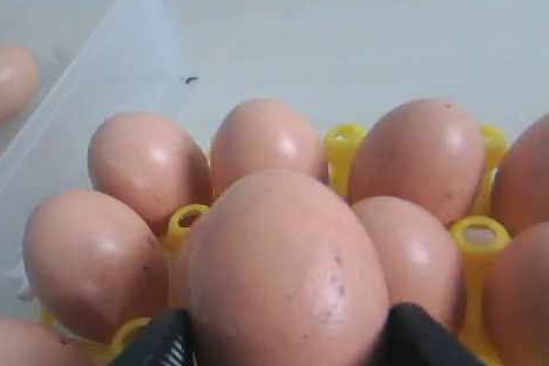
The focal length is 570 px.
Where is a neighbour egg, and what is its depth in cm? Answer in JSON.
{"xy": [262, 135], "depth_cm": 18.9}
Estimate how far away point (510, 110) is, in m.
0.27
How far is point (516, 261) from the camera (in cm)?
14.2
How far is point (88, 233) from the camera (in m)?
0.18
